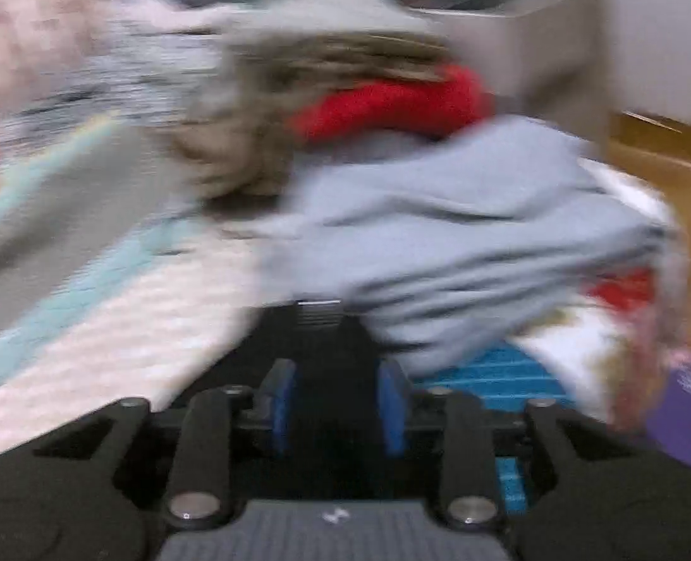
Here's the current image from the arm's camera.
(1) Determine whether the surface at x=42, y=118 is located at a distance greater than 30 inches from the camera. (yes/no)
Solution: Yes.
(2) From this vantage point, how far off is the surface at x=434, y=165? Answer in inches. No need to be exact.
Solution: 15
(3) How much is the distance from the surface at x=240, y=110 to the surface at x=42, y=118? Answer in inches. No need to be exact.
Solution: 33
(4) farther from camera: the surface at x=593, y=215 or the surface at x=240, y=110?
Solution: surface at x=240, y=110
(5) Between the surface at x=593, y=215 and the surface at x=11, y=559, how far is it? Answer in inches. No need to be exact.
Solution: 14
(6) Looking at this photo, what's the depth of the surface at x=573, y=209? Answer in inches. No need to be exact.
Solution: 13
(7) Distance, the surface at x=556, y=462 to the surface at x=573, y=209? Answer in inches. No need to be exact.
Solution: 12
